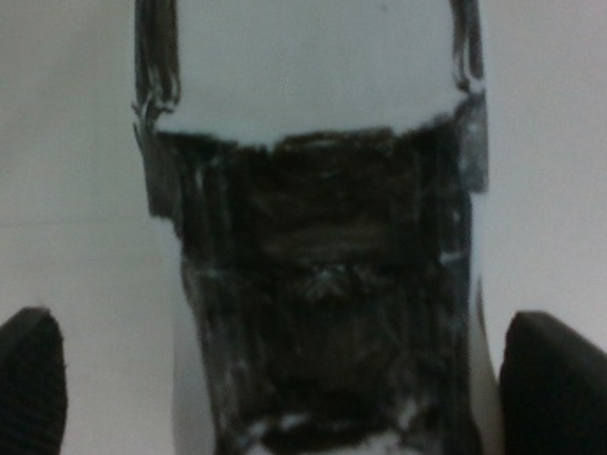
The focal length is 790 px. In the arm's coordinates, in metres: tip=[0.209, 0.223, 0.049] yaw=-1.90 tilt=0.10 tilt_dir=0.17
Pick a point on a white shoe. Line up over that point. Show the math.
White shoe: pixel (310, 107)
Going straight down, the gripper lands at: (275, 376)
Gap right in the picture: about 0.003 m
Gap up in the picture: about 0.042 m
Picture right, in the arm's axes = (cos(yaw), sin(yaw)) = (cos(-1.90), sin(-1.90)) = (-0.323, -0.946)
Picture up, in the arm's axes = (-sin(yaw), cos(yaw)) = (0.946, -0.323)
Move = gap right * picture right + gap up * picture up = 0.003 * (-0.323, -0.946) + 0.042 * (0.946, -0.323) = (0.039, -0.016) m
New position = tip + move = (0.209, 0.223) + (0.039, -0.016) = (0.248, 0.207) m
Distance to move = sqrt(0.039^2 + (-0.016)^2) = 0.042 m
Lined up before the move (within 0.02 m)? 0.042 >= 0.02, so no
